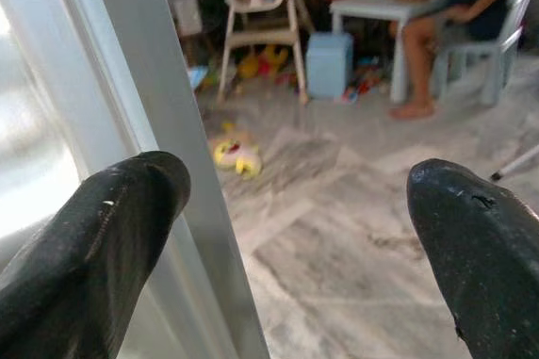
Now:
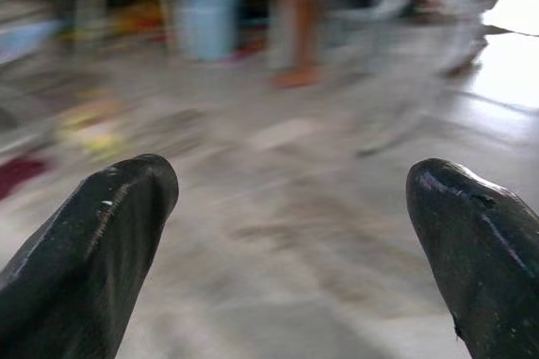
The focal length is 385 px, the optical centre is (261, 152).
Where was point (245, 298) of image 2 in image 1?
[387, 299]
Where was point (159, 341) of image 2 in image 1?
[311, 329]
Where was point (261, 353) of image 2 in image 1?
[408, 350]
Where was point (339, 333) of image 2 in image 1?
hidden
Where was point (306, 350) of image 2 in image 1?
[454, 353]
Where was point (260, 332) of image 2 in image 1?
[405, 330]
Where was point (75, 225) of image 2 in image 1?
on the gripper
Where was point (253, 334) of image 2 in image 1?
[398, 332]
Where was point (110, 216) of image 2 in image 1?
on the gripper
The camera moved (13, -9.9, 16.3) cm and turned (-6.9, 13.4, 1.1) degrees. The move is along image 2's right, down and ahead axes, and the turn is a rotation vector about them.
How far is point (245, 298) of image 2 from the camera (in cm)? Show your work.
In image 1: (387, 299)
Lens distortion: small
Without the rotation = (387, 299) rotated by (6.9, -13.4, -1.1) degrees = (292, 241)
Disparity in y = 241 - 298 = -57 px
Pixels from centre = 241 - 152 = 89 px
Depth = (focal length * move down - pixels from centre * move ahead) / disparity = (385 * (-9.9) - 89 * 16.3) / (-57) = (-3811.5 - 1450.7) / (-57) = -5262.2 / (-57) = 92.3 cm
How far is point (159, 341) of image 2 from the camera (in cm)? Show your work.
In image 1: (311, 329)
Lens distortion: small
Without the rotation = (311, 329) rotated by (6.9, -13.4, -1.1) degrees = (223, 275)
Disparity in y = 275 - 341 = -66 px
Pixels from centre = 275 - 152 = 123 px
Depth = (focal length * move down - pixels from centre * move ahead) / disparity = (385 * (-9.9) - 123 * 16.3) / (-66) = (-3811.5 - 2004.9) / (-66) = -5816.4 / (-66) = 88.1 cm
